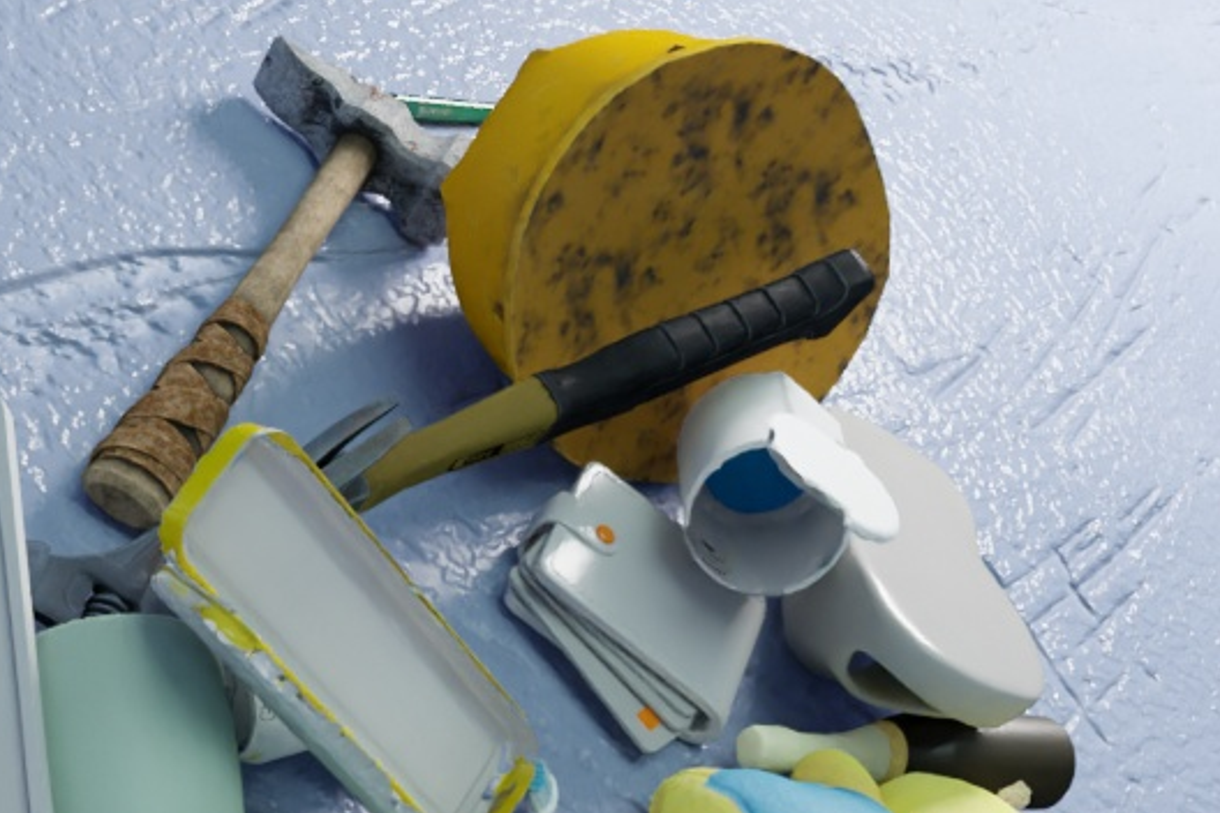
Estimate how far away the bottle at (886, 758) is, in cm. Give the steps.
Opposite edges: (736, 760), (1076, 760)
Real size parallel to the image plane ~ 15.5 cm
Size in the image = 1076 - 736 = 340 px
Focal length ~ 2120 px
Distance = focal length * real size / size in the image = 2120 * 15.5 / 340 = 96.6 cm
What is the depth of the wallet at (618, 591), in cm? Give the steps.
Opposite edges: (530, 525), (732, 706)
Real size parallel to the image plane ~ 12.0 cm
Size in the image = sqrt((732 - 530)**2 + (706 - 525)**2) = 271 px
Distance = focal length * real size / size in the image = 2120 * 12.0 / 271 = 93.9 cm
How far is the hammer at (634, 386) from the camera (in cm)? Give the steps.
Opposite edges: (341, 488), (876, 276)
Real size parallel to the image plane ~ 24.1 cm
Size in the image = sqrt((876 - 341)**2 + (488 - 276)**2) = 575 px
Distance = focal length * real size / size in the image = 2120 * 24.1 / 575 = 88.9 cm
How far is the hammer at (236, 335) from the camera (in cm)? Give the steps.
Opposite edges: (338, 71), (136, 534)
Real size parallel to the image plane ~ 22.5 cm
Size in the image = sqrt((338 - 136)**2 + (534 - 71)**2) = 505 px
Distance = focal length * real size / size in the image = 2120 * 22.5 / 505 = 94.5 cm
